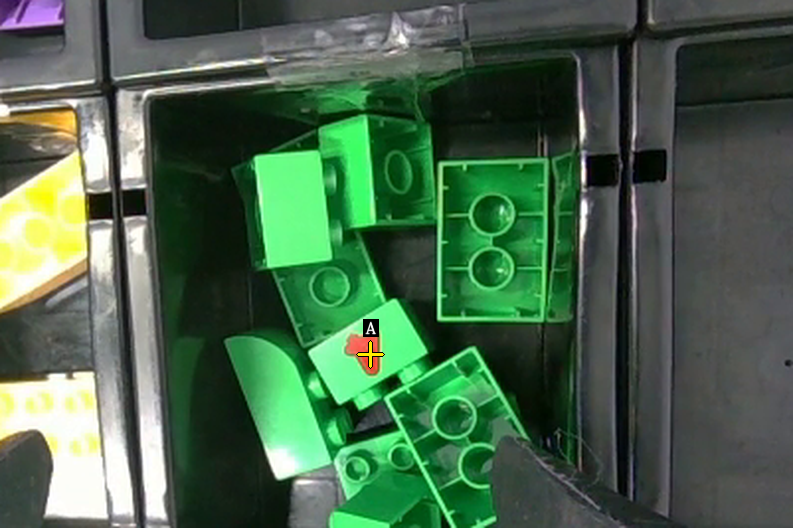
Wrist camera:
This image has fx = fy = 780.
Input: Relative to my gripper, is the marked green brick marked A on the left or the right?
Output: right
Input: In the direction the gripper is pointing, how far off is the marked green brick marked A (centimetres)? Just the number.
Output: 6.6
